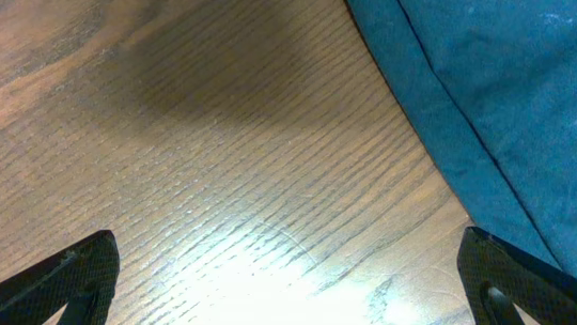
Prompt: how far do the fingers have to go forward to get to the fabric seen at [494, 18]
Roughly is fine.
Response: Something like 118 mm.

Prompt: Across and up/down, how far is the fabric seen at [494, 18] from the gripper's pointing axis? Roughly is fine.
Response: Move the gripper 109 mm right and 50 mm up.

